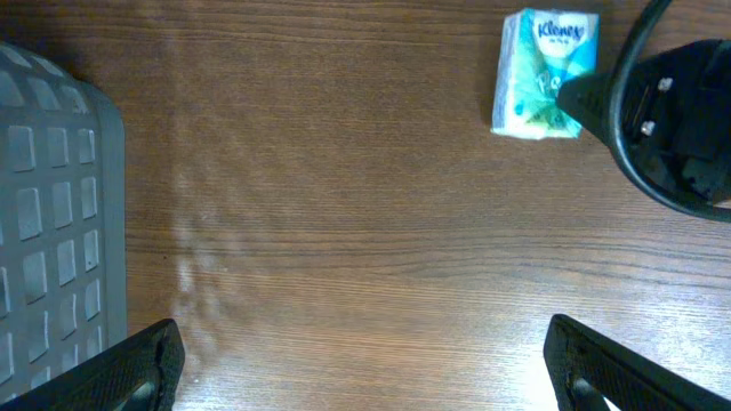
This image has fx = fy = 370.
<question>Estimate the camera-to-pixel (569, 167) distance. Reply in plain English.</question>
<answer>Roughly 0.266 m.</answer>
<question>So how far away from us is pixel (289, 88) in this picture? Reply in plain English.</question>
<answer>The camera is 0.272 m from pixel (289, 88).</answer>
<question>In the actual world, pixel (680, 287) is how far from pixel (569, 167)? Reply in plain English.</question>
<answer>Best guess: 0.126 m.</answer>
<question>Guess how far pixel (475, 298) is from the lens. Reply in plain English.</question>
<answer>It's about 0.290 m away.</answer>
